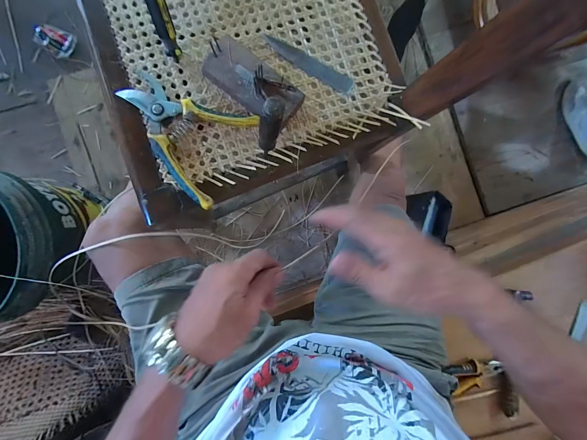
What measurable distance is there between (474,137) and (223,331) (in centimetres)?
91.9

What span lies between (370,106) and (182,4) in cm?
29.1

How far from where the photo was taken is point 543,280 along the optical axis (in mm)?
537

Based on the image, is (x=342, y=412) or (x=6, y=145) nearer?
(x=342, y=412)

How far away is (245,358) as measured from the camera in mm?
389

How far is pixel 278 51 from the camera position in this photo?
377mm

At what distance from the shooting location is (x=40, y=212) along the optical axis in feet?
1.63

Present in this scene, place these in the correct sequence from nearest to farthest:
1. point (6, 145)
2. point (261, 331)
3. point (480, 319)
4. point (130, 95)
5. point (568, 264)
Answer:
point (480, 319) → point (130, 95) → point (261, 331) → point (568, 264) → point (6, 145)

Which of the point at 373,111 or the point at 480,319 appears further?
the point at 373,111

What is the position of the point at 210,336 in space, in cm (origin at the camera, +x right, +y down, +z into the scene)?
(-7.2, 10.1, 23.6)

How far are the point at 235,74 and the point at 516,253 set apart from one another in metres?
0.64

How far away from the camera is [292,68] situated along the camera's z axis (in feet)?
1.24

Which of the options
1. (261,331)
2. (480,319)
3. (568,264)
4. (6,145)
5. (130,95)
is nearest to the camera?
(480,319)

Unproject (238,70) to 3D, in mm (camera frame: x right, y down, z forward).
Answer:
(-70, -191, 346)

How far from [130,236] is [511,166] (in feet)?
3.44

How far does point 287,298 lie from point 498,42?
0.59m

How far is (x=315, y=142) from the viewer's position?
374mm

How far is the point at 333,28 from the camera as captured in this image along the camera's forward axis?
386mm

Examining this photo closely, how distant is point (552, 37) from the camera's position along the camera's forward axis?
20.0 centimetres

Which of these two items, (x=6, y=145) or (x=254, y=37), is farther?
(x=6, y=145)

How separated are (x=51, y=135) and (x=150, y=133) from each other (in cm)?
69.8

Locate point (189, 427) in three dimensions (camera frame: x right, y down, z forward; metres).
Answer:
(-0.138, 0.277, 0.362)

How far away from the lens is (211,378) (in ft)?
1.21
